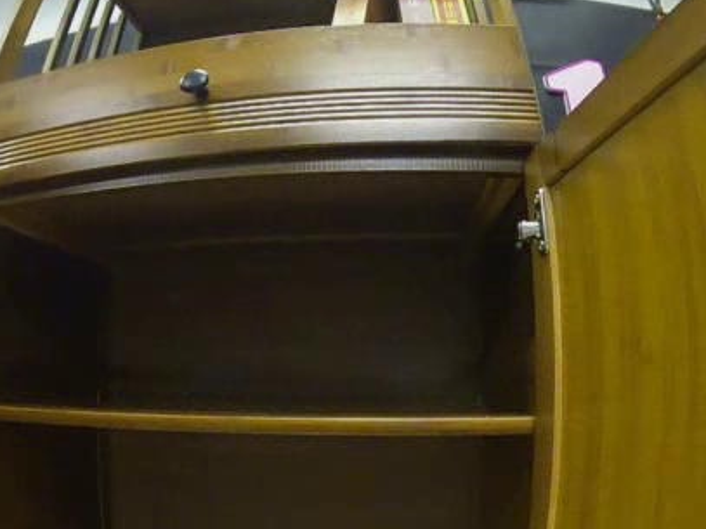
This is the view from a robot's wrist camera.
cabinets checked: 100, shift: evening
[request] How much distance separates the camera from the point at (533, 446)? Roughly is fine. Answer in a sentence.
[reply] The estimated depth of the point at (533, 446) from the camera is 41cm.
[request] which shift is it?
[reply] evening
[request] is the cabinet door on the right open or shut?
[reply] it's open
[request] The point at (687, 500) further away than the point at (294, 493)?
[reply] No.
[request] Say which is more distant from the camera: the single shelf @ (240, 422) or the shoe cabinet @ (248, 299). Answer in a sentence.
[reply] Comparing the single shelf @ (240, 422) with the shoe cabinet @ (248, 299), the object at greater depth is the shoe cabinet.
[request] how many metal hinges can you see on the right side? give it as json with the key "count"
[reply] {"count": 1}
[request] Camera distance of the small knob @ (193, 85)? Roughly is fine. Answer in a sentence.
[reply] In camera coordinates, the small knob @ (193, 85) has a depth of 46cm.
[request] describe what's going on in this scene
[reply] this is a close view of a brown wooden cabinet with its dark interior showing and a board running across it. above that is a drawer front with a dark round knob and some carved grooves. a bit of a pink and white shape shows against a dark background at the top right.
